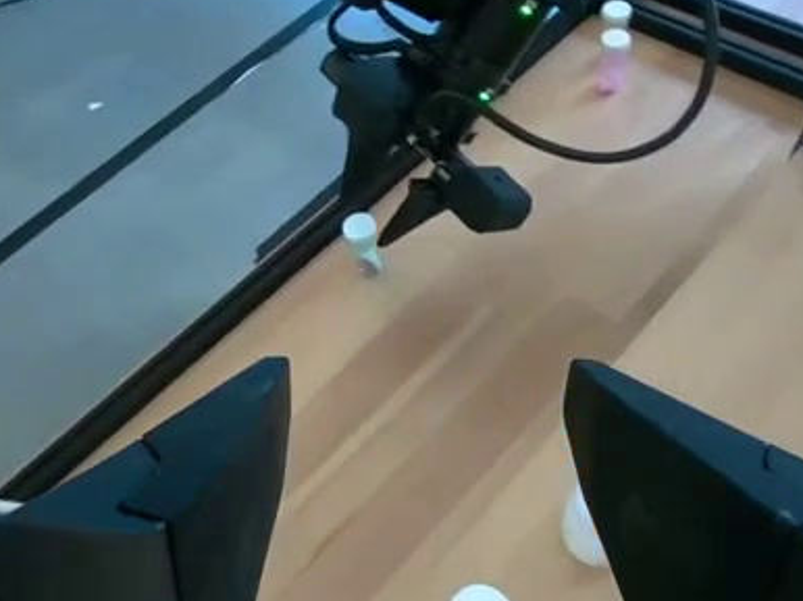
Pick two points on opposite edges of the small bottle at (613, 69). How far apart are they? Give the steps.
Actual span ≈ 6.5 cm
Edges: (610, 95), (618, 29)
Apparent span = √((618 - 610)² + (95 - 29)²) = 66 px
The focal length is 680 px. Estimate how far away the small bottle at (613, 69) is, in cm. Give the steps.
Depth = focal length × actual span / apparent span = 680 × 6.5 / 66 = 67.0 cm
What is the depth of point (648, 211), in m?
0.594
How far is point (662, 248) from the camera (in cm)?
57.2
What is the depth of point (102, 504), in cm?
6.2
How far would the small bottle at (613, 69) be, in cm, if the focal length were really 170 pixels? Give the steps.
Depth = focal length × actual span / apparent span = 170 × 6.5 / 66 = 16.7 cm
